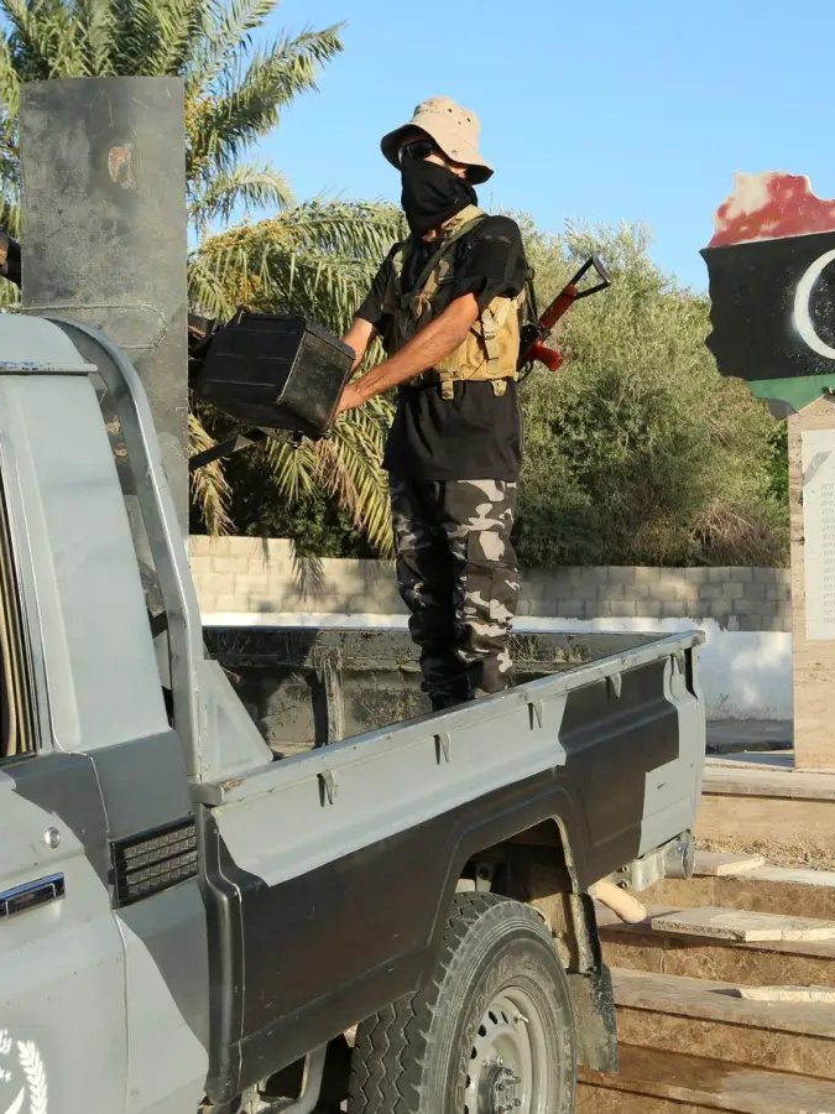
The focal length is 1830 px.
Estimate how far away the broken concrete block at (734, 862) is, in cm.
739.8
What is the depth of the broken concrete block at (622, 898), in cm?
638.7
